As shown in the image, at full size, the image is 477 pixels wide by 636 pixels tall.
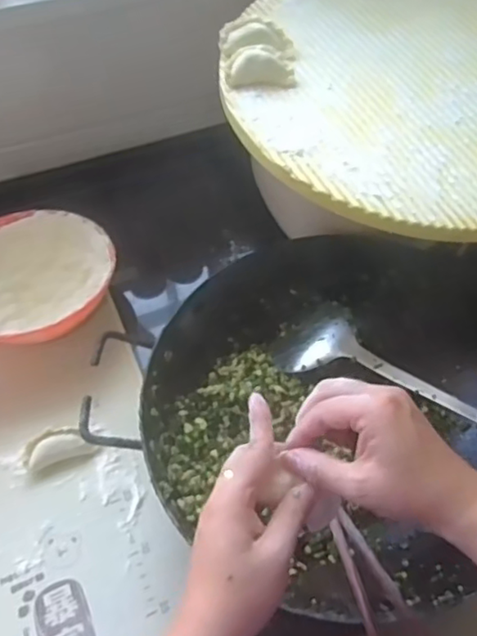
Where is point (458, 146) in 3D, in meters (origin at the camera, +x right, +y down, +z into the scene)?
(0.191, -0.149, 0.516)

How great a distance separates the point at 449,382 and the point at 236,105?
1.094ft

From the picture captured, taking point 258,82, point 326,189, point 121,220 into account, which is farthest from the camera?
point 121,220

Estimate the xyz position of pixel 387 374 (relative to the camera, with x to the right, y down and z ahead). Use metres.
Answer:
(0.133, 0.050, 0.545)

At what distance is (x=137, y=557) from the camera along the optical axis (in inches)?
21.73

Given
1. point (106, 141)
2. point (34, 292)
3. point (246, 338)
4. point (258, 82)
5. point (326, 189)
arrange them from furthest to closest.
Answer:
point (106, 141) → point (34, 292) → point (246, 338) → point (258, 82) → point (326, 189)

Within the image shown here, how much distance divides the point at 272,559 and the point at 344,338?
0.265m

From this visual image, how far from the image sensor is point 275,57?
0.558 meters

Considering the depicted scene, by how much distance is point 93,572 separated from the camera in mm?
548

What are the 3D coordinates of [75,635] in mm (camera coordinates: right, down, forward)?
(-125, 249, 524)

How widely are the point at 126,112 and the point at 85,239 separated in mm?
215

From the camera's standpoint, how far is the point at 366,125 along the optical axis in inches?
21.09

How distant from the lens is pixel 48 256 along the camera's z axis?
2.309 ft

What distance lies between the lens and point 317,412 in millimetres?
376

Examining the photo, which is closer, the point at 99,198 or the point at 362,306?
the point at 362,306

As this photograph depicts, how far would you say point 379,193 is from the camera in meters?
0.490

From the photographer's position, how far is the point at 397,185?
1.626 feet

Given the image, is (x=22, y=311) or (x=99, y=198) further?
(x=99, y=198)

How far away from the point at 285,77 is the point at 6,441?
0.427 metres

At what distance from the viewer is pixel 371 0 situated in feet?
2.093

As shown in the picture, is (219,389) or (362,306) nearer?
(219,389)

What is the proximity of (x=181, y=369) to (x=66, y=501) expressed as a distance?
152 millimetres

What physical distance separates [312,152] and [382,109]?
0.088m
